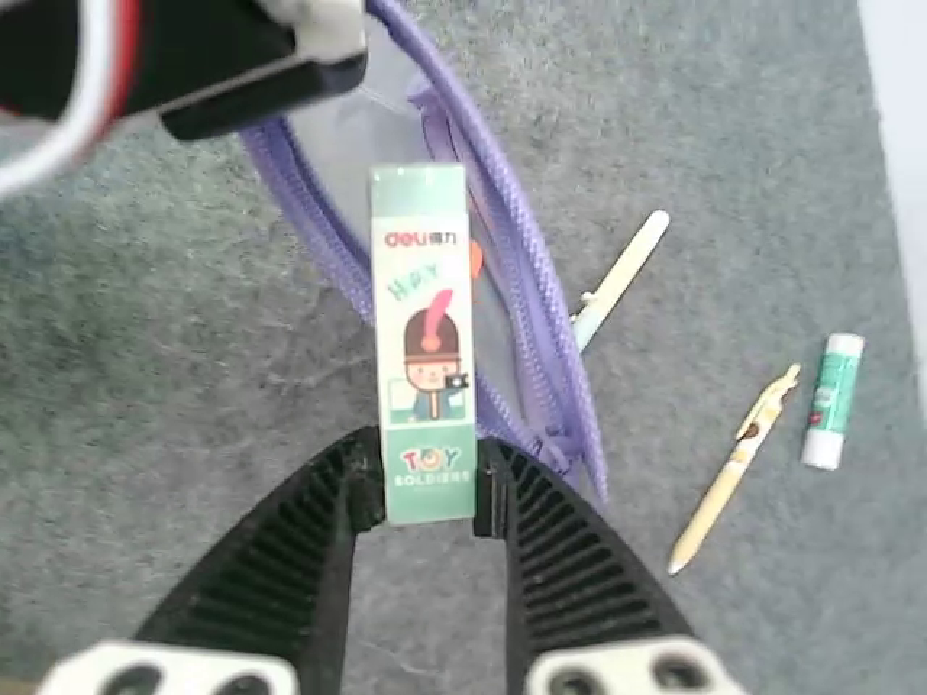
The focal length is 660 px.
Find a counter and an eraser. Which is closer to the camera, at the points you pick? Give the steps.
Counter: at (147, 362), depth ≈ 28.1 cm
Eraser: at (425, 362), depth ≈ 12.6 cm
Compare the depths: 12.6 < 28.1
Closer to the camera: eraser
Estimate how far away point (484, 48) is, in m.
0.348
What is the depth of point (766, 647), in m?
0.403
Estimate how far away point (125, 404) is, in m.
0.278
